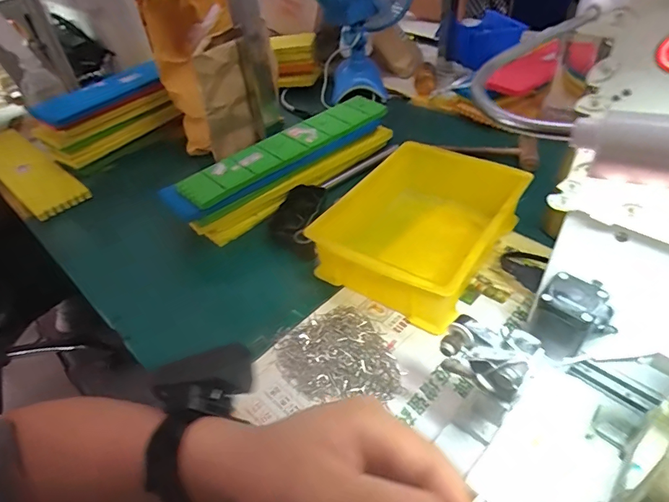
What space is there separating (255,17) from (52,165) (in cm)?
44.9

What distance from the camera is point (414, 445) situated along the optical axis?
0.657 ft

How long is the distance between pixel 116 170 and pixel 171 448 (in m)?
0.61

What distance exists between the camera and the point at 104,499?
29.3 centimetres

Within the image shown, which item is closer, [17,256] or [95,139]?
[95,139]

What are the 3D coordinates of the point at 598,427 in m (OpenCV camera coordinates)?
(0.209, 0.139, 0.337)

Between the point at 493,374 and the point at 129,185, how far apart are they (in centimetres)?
66.3

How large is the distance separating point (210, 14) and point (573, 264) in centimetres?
66.1

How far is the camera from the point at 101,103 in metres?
0.67

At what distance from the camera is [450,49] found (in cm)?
93.0

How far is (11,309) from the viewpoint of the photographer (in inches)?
37.18

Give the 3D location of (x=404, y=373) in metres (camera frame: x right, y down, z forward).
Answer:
(0.069, 0.119, 0.417)

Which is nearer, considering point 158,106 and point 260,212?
point 260,212

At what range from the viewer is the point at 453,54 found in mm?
938

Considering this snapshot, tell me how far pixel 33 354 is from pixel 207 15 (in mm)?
1051

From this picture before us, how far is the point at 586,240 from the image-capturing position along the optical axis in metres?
0.34

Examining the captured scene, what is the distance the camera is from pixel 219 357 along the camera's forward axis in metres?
0.29

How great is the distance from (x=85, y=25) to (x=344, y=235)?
85.7 cm

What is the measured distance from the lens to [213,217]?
551 mm

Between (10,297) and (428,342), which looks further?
(10,297)

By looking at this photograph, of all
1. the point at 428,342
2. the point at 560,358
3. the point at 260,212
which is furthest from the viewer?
the point at 260,212

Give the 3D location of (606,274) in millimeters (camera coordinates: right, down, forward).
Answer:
(219, 19, 343)

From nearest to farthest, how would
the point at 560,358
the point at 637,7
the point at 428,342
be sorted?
the point at 637,7, the point at 560,358, the point at 428,342
